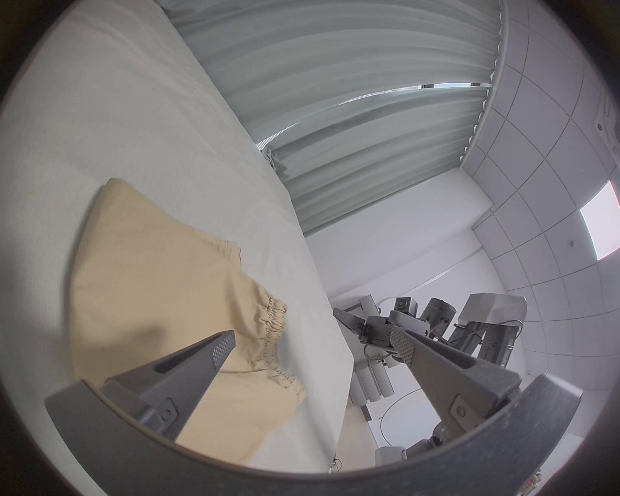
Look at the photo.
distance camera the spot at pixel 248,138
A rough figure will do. Estimated at 86 cm.
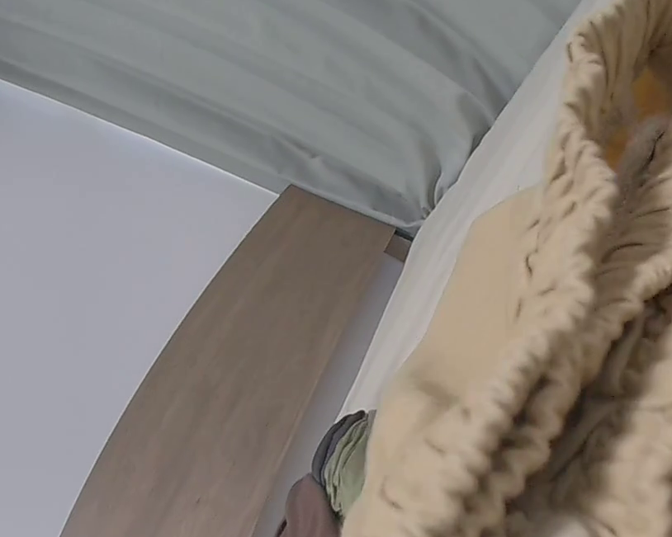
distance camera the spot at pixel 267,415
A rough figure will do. Estimated at 100 cm.
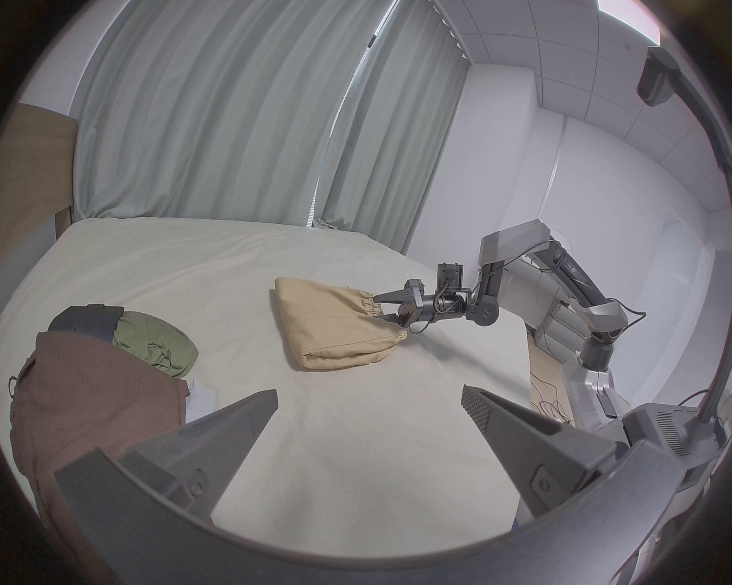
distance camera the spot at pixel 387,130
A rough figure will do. Estimated at 135 cm.
